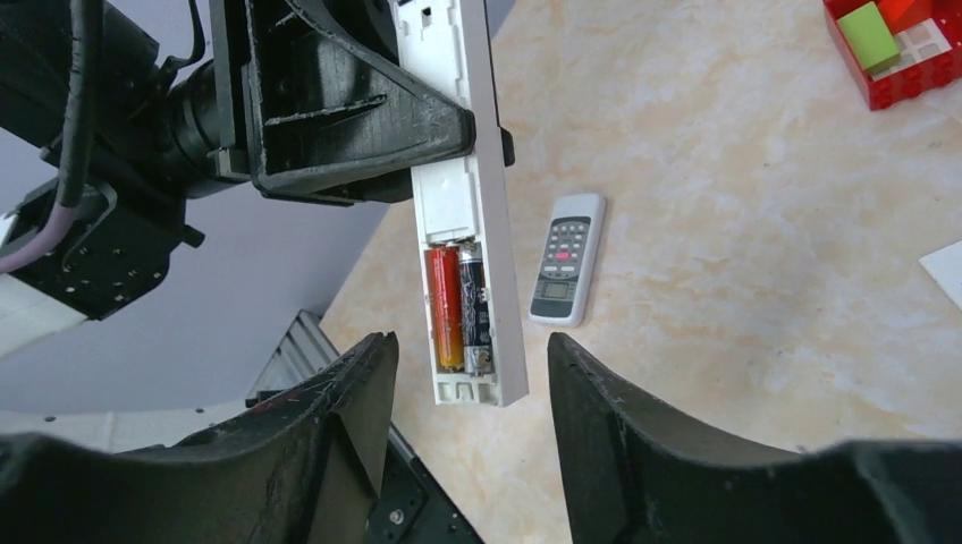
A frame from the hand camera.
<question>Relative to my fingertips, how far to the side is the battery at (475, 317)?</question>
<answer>Approximately 0.2 cm to the right.</answer>
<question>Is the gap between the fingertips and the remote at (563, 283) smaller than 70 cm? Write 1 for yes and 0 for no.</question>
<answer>1</answer>
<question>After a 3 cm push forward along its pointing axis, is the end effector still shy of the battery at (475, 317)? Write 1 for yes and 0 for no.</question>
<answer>0</answer>
